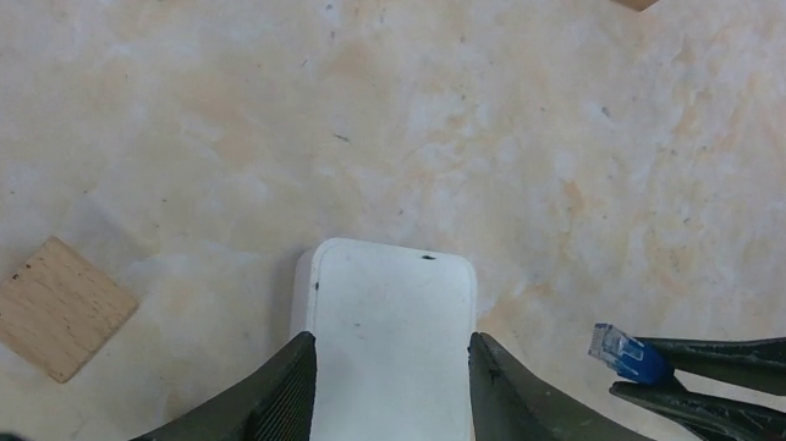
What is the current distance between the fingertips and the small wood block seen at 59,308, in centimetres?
9.3
